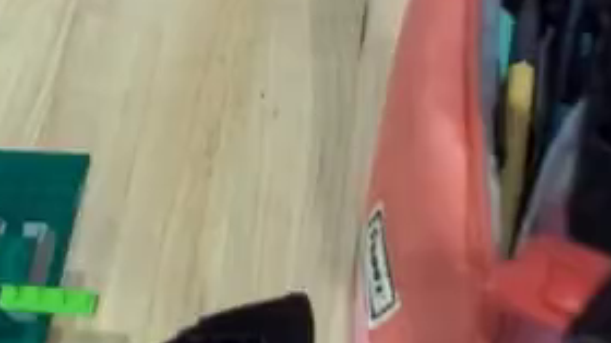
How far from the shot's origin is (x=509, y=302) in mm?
166

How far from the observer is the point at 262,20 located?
0.374 m

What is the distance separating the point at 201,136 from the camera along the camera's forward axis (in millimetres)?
346

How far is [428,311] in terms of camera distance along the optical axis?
0.733ft

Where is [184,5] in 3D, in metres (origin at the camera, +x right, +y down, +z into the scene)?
(-0.057, -0.077, 0.383)

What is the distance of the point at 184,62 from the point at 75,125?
0.056 m

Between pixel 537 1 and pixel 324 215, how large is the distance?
120 millimetres

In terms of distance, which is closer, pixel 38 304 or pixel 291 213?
pixel 38 304

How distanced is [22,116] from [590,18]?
0.797 ft

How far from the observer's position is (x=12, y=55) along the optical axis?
0.379 m

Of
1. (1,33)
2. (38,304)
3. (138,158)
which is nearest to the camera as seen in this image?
(38,304)

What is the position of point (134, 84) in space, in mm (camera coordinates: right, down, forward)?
(-77, -38, 364)

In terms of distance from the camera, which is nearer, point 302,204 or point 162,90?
point 302,204

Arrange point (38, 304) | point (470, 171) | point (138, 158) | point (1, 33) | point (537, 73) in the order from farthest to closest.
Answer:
point (1, 33) > point (138, 158) > point (537, 73) > point (38, 304) > point (470, 171)

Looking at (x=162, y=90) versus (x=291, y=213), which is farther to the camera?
(x=162, y=90)

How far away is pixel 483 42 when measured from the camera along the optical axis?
0.189 metres

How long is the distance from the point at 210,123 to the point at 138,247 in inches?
2.52

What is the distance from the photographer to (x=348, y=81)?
0.353m

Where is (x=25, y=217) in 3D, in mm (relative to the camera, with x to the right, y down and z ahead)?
(-117, 19, 332)

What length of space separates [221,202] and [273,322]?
18.0 cm

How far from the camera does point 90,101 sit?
36.1 centimetres

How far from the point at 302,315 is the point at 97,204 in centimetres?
19.8

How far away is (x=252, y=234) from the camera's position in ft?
1.050
